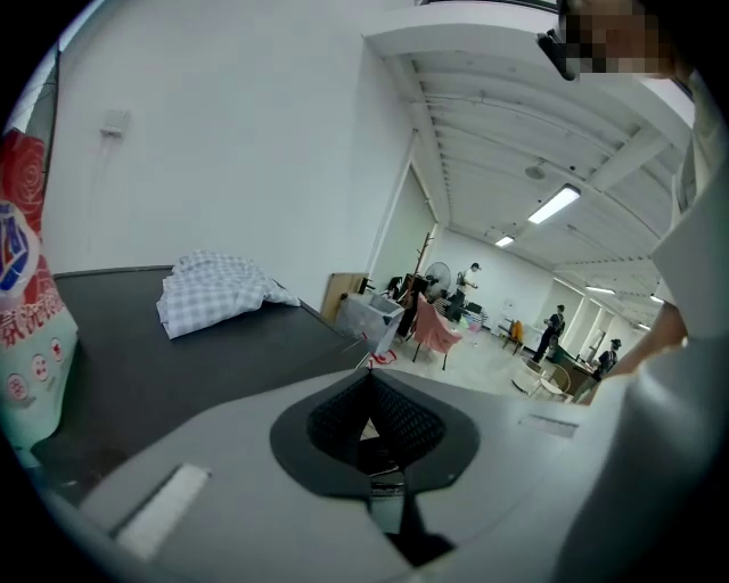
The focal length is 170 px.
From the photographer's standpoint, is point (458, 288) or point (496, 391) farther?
point (458, 288)

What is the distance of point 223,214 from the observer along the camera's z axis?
54.3cm

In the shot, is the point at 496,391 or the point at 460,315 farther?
the point at 460,315

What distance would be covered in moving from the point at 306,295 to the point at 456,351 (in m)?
3.006

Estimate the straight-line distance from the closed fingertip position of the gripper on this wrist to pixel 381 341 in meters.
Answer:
1.394

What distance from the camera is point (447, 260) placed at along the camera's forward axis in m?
4.973

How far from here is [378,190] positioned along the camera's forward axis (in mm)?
1399

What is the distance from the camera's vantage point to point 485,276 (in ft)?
14.895

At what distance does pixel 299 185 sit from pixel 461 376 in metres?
3.044

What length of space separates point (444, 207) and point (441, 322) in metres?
3.255

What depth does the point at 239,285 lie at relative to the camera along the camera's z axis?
0.260 metres

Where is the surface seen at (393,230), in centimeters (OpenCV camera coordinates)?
(37.6, -81.8, 244.5)

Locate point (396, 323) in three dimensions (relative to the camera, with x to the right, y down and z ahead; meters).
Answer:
(0.292, 0.382, 1.693)

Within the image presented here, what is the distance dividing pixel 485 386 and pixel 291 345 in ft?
10.302

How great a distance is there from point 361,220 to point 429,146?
60.05 inches

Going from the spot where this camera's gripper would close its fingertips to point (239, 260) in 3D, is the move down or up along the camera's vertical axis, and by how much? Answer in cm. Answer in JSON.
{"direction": "up", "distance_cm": 12.1}

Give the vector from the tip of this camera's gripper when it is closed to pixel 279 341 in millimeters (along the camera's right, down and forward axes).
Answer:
(-145, 32, 134)

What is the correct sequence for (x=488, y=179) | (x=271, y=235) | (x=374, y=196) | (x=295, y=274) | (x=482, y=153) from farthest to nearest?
(x=488, y=179), (x=482, y=153), (x=374, y=196), (x=295, y=274), (x=271, y=235)

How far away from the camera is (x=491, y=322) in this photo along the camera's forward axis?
446.5 cm

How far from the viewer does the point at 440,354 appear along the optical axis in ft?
8.850

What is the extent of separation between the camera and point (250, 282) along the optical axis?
0.934 ft

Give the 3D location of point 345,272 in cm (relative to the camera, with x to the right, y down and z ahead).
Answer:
(-19.8, -11.9, 151.2)

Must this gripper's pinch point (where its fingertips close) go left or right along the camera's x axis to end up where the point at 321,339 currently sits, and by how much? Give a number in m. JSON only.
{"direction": "left", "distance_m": 0.088}

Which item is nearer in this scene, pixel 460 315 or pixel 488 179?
pixel 488 179

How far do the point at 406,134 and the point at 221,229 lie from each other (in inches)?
69.77

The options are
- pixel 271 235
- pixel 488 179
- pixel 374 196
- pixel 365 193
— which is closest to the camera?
pixel 271 235

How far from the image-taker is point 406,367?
214.1 centimetres
